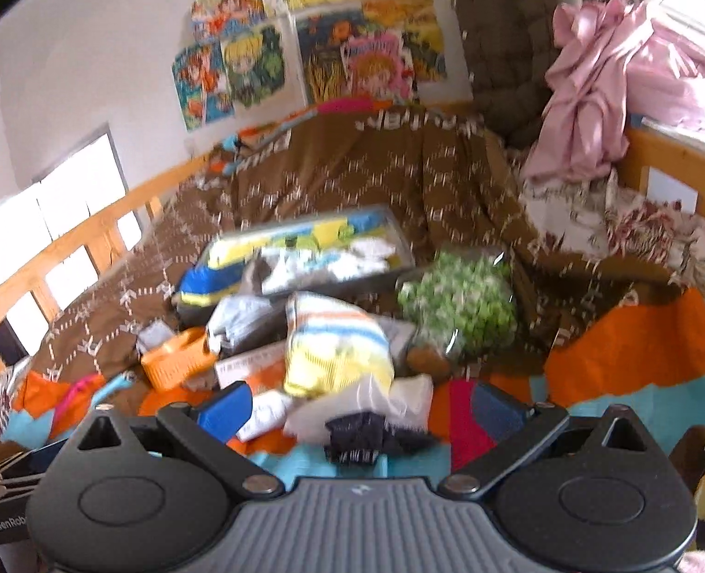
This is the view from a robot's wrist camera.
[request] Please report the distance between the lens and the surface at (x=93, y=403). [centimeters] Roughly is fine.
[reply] 32 cm.
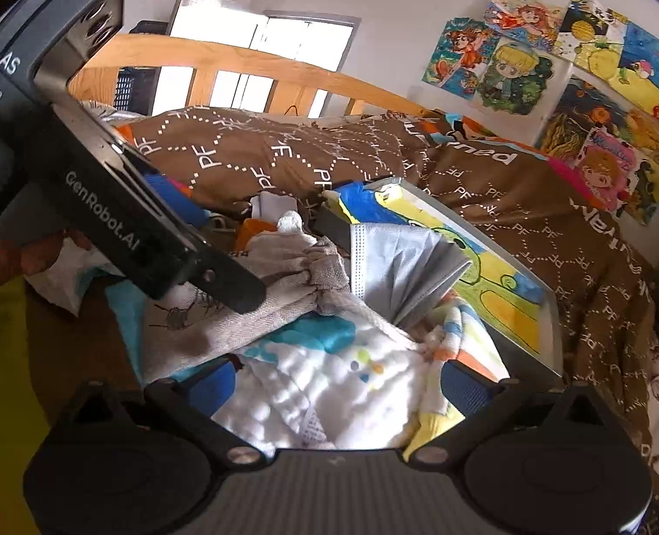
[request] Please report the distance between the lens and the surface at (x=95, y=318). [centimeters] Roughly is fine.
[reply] 18 cm.
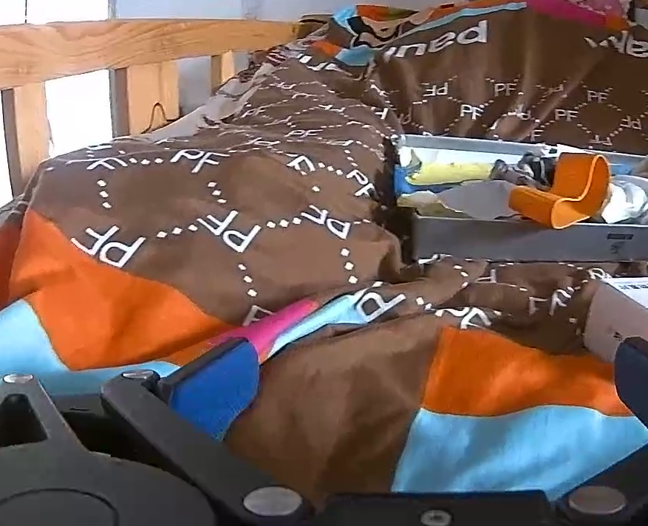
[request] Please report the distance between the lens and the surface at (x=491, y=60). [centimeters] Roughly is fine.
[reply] 79 cm.
